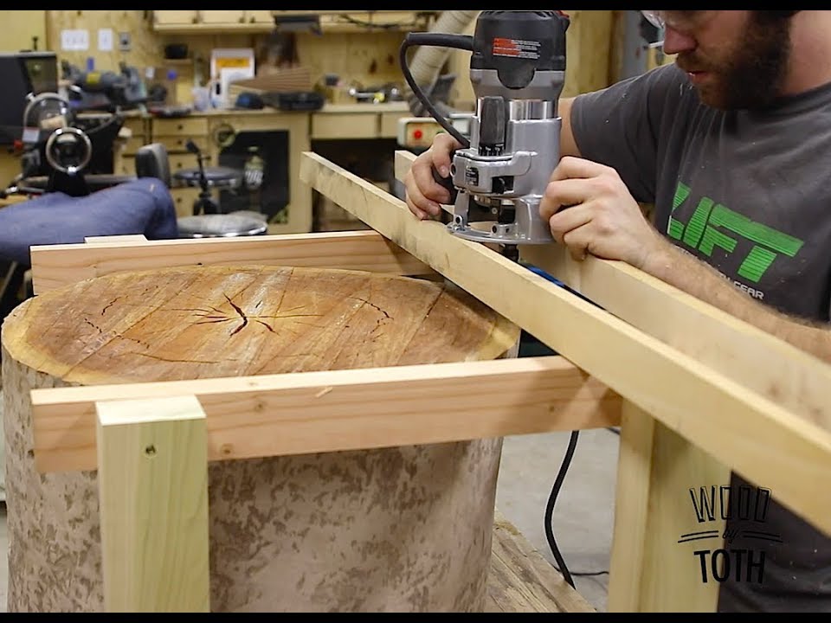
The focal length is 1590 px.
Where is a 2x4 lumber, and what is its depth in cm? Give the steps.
Position in the image: (341, 409)
Endpoints: (35, 427), (616, 396)
Apparent size = √((616 − 35)² + (427 − 396)²) = 582 px
Actual size ≈ 65.0 cm
Depth = focal length × actual size ÷ apparent size = 1590 × 65.0 ÷ 582 = 177.6 cm
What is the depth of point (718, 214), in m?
2.103
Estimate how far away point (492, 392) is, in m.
1.795
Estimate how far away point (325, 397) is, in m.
1.765
